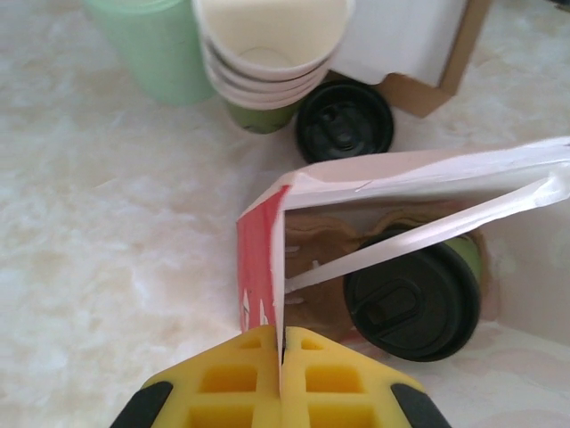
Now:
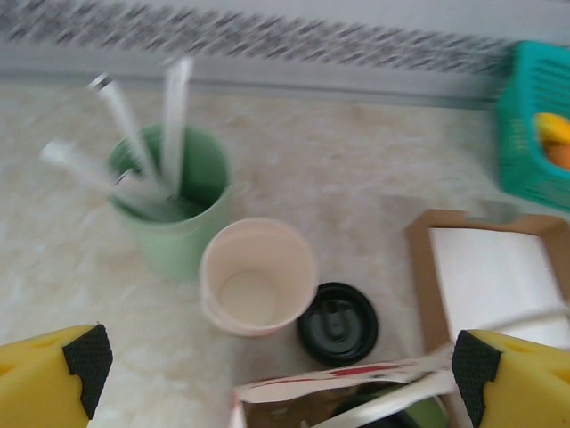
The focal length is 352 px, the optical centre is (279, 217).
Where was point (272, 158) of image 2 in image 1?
out of view
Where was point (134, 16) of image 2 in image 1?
out of view
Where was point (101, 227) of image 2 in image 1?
[75, 40]
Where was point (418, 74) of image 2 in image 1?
out of view
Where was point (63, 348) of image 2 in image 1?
on the gripper
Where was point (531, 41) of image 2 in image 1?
out of view
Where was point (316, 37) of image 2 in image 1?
out of view
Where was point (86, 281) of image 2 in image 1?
[68, 106]
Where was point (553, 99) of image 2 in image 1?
out of view
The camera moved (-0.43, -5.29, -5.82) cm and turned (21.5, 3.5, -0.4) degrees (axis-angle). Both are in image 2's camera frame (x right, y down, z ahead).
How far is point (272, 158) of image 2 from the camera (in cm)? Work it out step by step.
Same point in image 1: out of view, so can't triangulate
Depth ≈ 50.3 cm
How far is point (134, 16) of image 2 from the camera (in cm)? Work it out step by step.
Same point in image 1: out of view, so can't triangulate
Depth ≈ 46.5 cm
